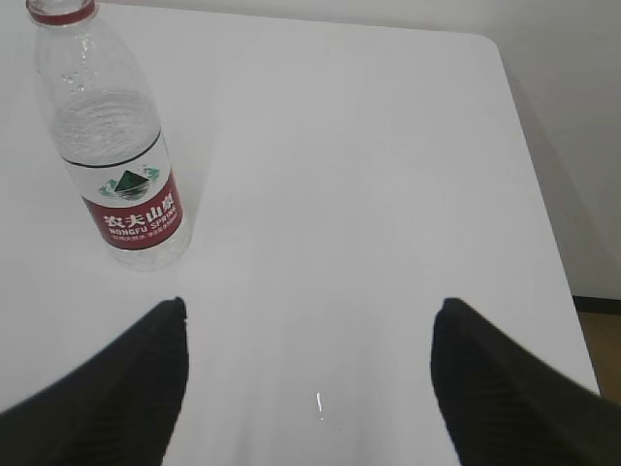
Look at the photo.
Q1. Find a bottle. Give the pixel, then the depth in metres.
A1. <114, 146>, 0.281 m

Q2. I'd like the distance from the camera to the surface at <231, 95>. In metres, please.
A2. 0.517 m.

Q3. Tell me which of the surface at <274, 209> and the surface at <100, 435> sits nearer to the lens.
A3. The surface at <100, 435>.

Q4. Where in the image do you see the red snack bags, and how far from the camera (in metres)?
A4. I can't see the red snack bags here.

